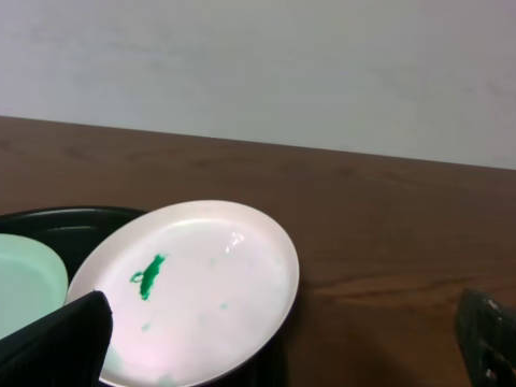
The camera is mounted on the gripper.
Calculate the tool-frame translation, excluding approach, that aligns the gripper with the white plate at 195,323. Shift 6.2 cm to the left and 12.8 cm down.
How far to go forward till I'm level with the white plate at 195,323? Still 12.6 cm.
